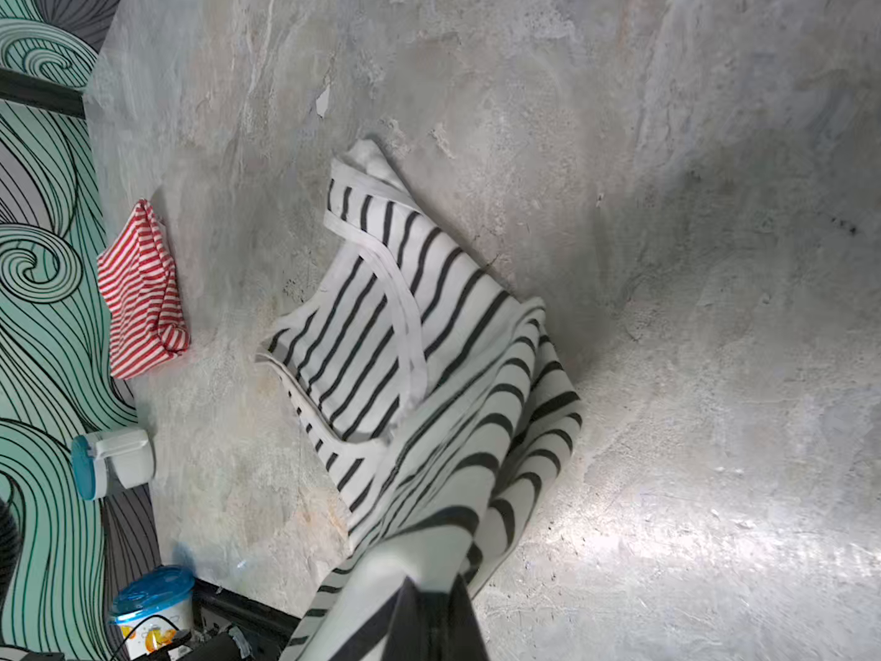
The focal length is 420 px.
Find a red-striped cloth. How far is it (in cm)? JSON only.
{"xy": [136, 265], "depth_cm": 53.5}
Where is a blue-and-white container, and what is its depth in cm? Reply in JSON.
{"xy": [161, 591], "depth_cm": 53.2}
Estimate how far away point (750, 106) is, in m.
0.160
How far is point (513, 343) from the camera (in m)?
0.206
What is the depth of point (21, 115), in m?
0.651
